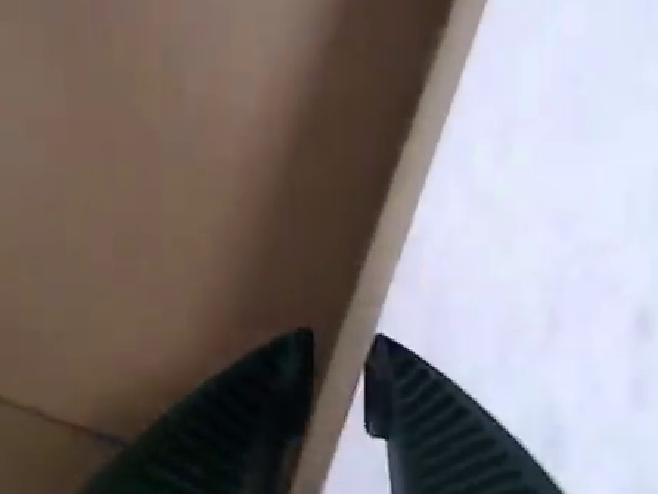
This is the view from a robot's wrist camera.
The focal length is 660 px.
Estimate the camera's range to the surface at (x=447, y=326).

15.7 centimetres.

Estimate the camera's range to the surface at (x=512, y=466).

9.5 centimetres.

Estimate the camera's range to the surface at (x=168, y=317).

15.9 centimetres.

Estimate the camera's range to the surface at (x=492, y=217).

15.8 centimetres.

Estimate the camera's range to the surface at (x=163, y=115).

15.7 centimetres.

Estimate the camera's range to the surface at (x=583, y=30).

16.0 centimetres.

